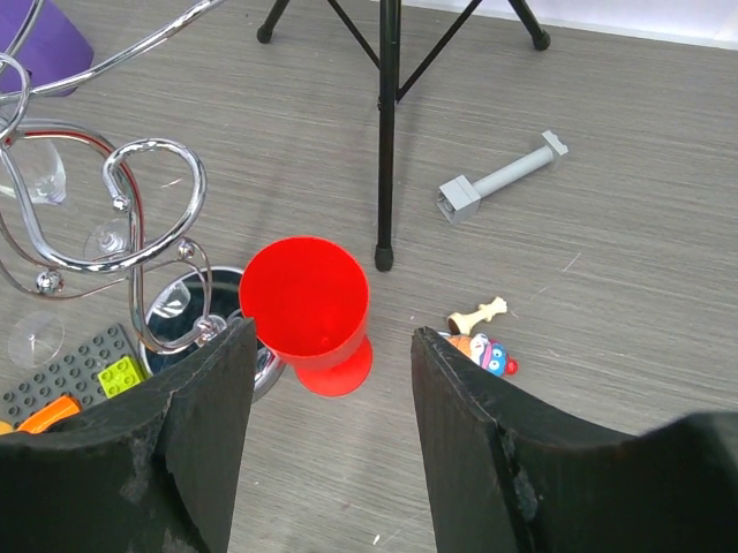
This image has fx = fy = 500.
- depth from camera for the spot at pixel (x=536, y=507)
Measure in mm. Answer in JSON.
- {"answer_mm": 58}
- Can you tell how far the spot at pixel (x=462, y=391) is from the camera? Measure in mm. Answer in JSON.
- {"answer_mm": 93}
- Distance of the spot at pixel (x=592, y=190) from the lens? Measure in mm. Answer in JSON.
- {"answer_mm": 530}
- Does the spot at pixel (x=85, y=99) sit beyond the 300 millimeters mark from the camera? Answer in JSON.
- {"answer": true}
